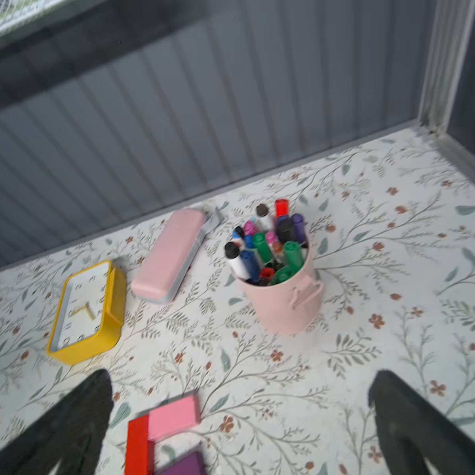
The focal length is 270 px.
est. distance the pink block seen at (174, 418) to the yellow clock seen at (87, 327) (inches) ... 8.3
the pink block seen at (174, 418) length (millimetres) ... 64
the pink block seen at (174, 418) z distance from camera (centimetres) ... 31.6
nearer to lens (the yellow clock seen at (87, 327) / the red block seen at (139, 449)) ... red block
